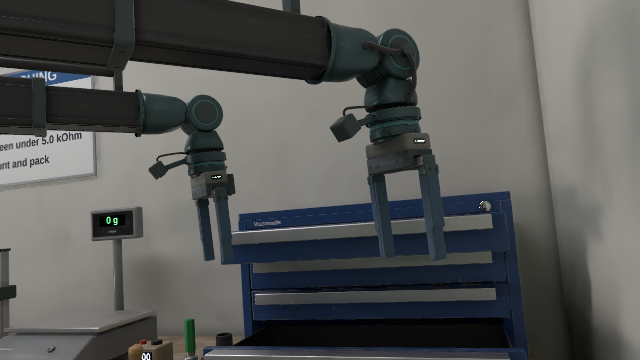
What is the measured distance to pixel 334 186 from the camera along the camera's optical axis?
1363 mm

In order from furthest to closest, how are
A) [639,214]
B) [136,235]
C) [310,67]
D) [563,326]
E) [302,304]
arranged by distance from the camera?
[136,235]
[563,326]
[302,304]
[639,214]
[310,67]

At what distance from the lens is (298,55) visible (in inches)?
19.17

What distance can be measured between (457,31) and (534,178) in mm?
456

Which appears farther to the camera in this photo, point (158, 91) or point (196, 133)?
point (158, 91)

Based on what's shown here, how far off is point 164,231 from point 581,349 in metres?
1.226

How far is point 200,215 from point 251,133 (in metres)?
0.674

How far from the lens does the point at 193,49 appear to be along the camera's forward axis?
43.3cm

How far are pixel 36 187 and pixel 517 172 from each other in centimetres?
164.5

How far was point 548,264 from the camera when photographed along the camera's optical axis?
3.871 ft

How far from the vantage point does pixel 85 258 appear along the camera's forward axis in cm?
161.3

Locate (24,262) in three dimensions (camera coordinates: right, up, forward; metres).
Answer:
(-1.088, -0.304, 1.694)

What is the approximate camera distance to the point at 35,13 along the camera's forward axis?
36.0 centimetres

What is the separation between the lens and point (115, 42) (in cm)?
38.8

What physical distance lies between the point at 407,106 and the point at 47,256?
160.2 cm

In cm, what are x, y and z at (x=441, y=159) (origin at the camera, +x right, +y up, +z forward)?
(33.7, 5.7, 127.7)

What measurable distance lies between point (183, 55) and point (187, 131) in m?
0.365

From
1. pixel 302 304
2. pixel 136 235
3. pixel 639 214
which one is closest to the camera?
pixel 639 214

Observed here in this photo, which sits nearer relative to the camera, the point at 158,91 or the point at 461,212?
the point at 461,212

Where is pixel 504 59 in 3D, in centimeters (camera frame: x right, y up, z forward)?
(50.0, 32.7, 124.6)

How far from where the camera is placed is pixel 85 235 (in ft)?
5.316

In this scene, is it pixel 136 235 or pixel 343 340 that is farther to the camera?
pixel 136 235

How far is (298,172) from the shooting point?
1400 mm
